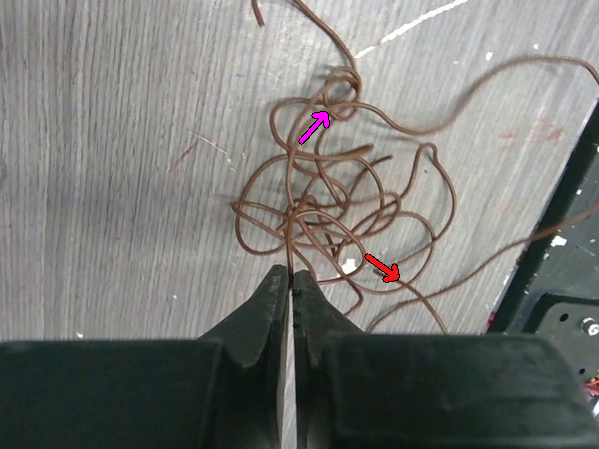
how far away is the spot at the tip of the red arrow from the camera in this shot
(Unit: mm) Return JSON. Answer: {"value_mm": 210}
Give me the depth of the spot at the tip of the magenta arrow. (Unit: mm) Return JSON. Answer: {"value_mm": 167}
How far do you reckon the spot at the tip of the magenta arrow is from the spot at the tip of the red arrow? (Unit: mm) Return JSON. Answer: {"value_mm": 93}
